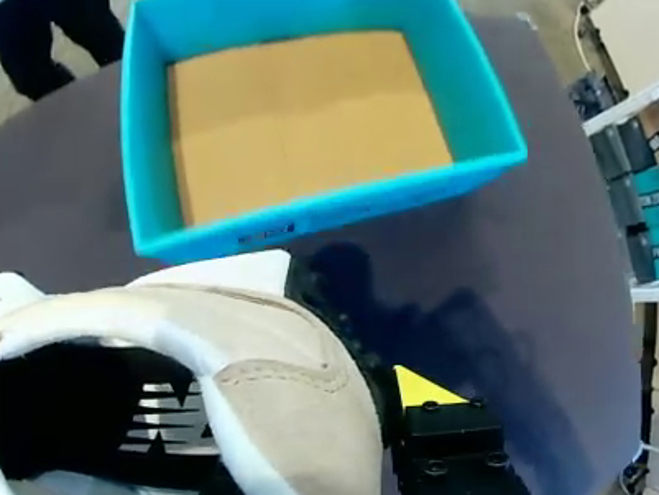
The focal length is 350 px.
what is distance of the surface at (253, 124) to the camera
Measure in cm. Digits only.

40.9

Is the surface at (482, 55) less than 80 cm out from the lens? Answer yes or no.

yes

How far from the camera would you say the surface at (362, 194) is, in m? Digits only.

0.277

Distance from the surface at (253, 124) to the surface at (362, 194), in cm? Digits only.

21.2

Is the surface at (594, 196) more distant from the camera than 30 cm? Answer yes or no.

yes

